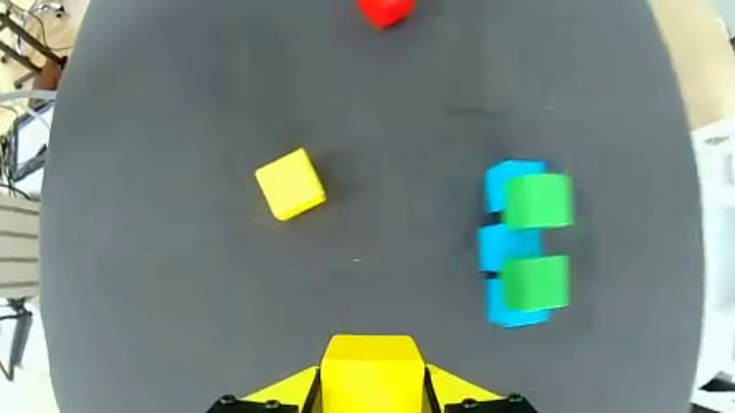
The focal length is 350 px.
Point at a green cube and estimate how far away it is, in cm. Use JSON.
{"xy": [532, 281], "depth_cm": 17.7}
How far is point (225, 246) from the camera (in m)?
0.211
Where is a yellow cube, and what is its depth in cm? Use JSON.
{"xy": [291, 185], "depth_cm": 18.8}
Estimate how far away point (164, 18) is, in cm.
20.5
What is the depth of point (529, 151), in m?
0.242
